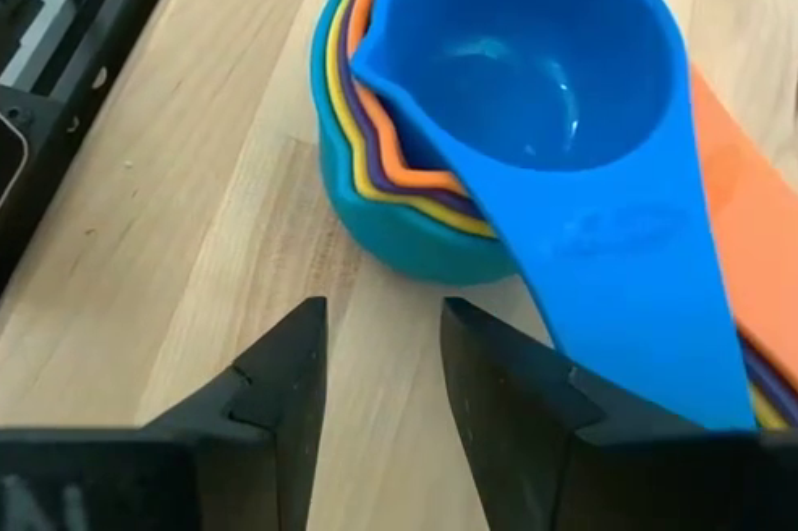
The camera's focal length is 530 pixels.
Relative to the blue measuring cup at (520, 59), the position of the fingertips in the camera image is lower.
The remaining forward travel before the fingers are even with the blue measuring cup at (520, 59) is 3.9 centimeters.
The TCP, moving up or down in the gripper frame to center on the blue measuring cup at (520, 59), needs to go 5.2 centimeters up.
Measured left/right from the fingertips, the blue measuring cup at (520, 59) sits 3.3 centimeters to the right.
